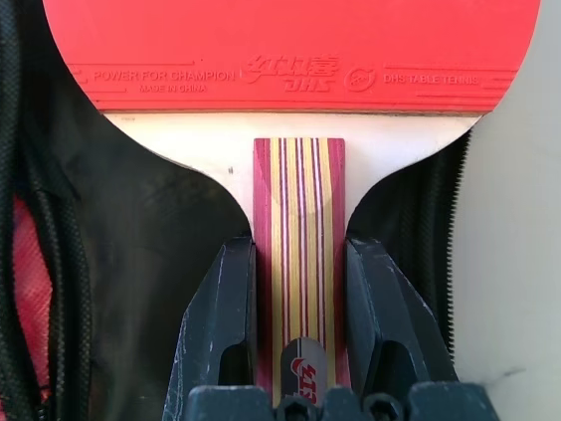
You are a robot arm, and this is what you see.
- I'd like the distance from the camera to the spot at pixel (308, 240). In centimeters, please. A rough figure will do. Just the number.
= 11
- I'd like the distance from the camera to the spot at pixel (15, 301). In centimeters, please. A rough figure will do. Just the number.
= 11
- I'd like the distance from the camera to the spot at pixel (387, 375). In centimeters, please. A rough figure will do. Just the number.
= 8
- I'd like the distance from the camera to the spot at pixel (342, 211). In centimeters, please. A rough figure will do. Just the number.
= 11
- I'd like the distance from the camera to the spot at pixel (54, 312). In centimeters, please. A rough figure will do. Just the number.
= 12
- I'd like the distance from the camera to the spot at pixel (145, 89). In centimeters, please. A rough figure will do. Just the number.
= 11
